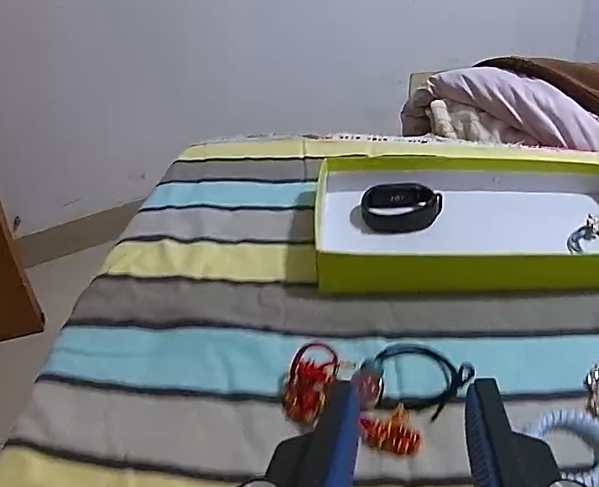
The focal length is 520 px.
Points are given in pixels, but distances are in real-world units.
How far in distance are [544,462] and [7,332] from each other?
3.998 feet

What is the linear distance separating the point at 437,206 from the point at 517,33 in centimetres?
152.8

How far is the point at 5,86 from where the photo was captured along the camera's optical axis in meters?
1.100

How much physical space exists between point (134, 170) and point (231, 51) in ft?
1.330

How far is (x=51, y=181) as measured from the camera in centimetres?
126.9

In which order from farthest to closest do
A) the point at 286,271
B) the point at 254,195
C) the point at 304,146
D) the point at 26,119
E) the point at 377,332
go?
the point at 26,119
the point at 304,146
the point at 254,195
the point at 286,271
the point at 377,332

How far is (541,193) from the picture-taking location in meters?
0.449

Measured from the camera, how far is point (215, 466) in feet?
0.787

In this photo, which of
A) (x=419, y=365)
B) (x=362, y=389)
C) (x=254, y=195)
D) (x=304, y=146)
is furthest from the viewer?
(x=304, y=146)

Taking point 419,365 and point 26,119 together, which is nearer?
point 419,365

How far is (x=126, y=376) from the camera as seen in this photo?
0.292 meters

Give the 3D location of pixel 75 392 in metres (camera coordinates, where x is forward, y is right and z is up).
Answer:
(0.282, -0.138, -0.086)

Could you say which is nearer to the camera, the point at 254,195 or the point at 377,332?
the point at 377,332

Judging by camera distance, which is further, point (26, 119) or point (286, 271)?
point (26, 119)

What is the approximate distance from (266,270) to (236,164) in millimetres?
188

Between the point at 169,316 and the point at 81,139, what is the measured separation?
108.7 cm

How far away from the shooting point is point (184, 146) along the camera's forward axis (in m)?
1.375

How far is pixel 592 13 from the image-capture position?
5.493 ft

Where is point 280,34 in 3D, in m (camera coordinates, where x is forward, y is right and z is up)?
(1.319, -0.069, 0.561)

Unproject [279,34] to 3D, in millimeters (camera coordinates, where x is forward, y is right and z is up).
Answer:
(1320, -71, 559)

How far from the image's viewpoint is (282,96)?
55.69 inches

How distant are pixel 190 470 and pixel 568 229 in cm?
34.9

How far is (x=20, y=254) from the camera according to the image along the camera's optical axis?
127.9cm
